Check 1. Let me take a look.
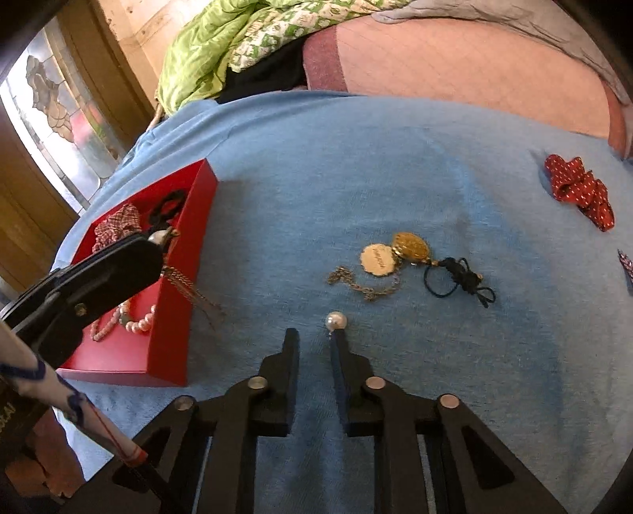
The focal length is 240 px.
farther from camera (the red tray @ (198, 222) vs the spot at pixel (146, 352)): the red tray @ (198, 222)
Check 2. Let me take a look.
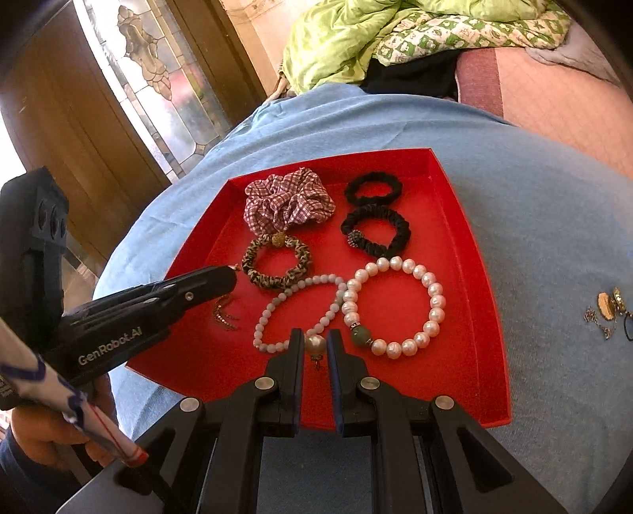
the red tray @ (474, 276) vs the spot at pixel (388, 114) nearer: the red tray @ (474, 276)
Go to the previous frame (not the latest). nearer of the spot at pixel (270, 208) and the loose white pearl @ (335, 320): the loose white pearl @ (335, 320)
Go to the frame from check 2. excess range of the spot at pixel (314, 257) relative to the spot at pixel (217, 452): 146 millimetres
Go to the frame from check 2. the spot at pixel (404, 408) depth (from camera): 65 millimetres
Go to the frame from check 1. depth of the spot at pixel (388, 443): 52 millimetres
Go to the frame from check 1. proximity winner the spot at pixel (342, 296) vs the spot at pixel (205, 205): the spot at pixel (342, 296)
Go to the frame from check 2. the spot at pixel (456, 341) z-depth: 120 millimetres
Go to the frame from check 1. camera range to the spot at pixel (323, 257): 163 millimetres
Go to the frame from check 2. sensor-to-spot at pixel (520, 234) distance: 148 millimetres
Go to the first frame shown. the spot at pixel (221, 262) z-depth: 186 millimetres
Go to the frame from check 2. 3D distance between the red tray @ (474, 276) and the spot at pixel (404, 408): 97 millimetres
